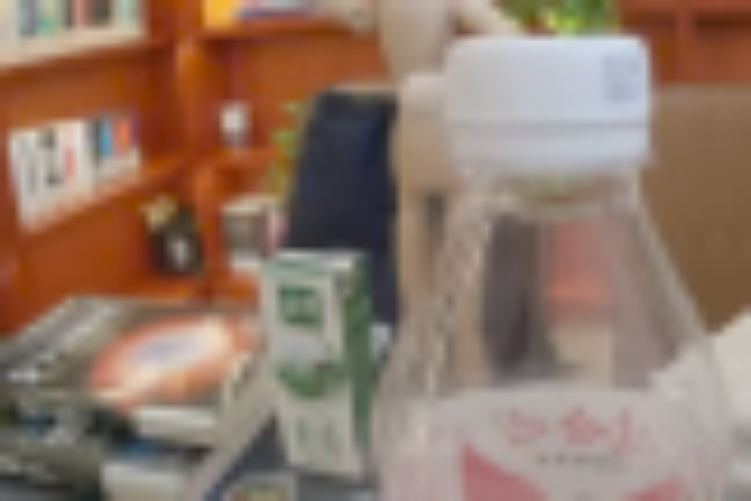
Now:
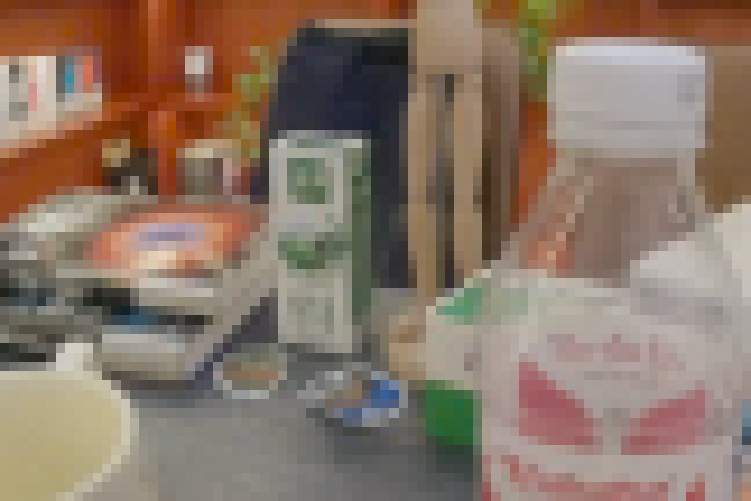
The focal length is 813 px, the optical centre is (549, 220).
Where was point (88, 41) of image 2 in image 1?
[120, 105]
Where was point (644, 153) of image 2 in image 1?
moved
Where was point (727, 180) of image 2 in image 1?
out of view
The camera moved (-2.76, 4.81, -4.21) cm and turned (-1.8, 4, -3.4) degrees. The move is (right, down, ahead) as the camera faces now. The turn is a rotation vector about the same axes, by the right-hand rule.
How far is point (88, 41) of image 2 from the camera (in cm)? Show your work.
In image 1: (120, 105)
Lens distortion: too large to triangulate
Depth by eye: about 231.6 cm
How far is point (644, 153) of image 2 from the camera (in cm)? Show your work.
In image 1: it moved, so can't triangulate
Depth by eye: about 15.6 cm
